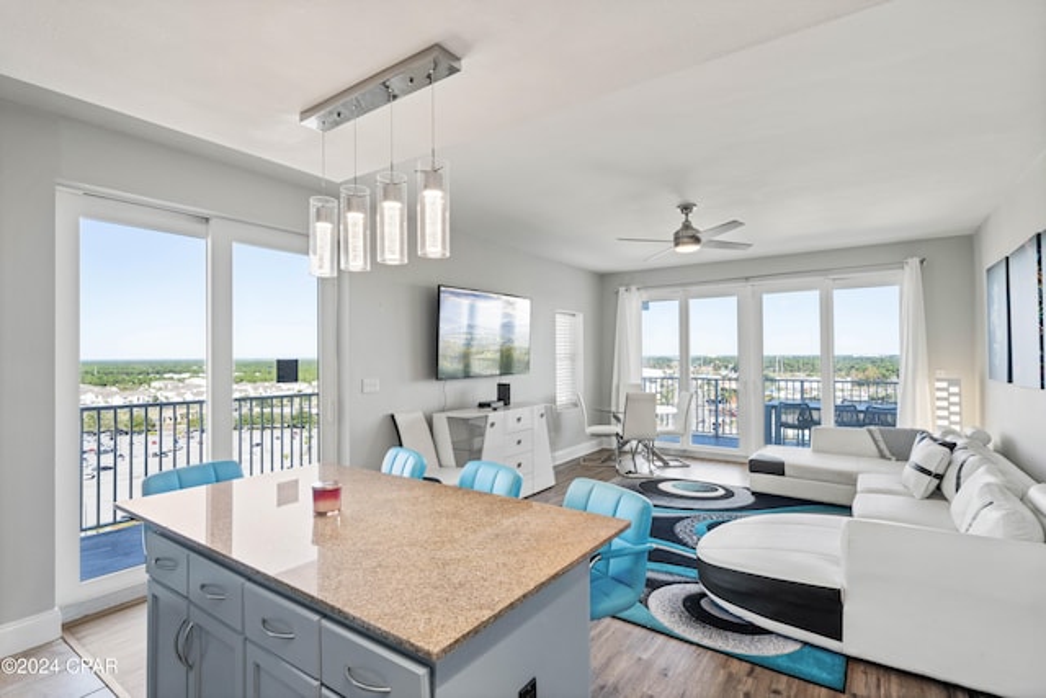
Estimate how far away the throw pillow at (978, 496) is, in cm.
269.8
